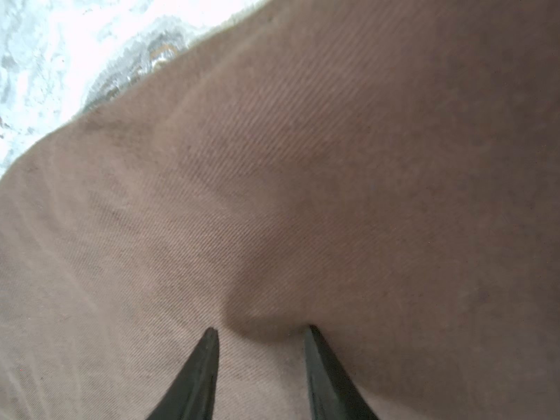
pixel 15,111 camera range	14 cm
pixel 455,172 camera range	7 cm
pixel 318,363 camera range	8 cm
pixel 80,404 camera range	15 cm
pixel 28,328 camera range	16 cm
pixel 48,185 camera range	12 cm
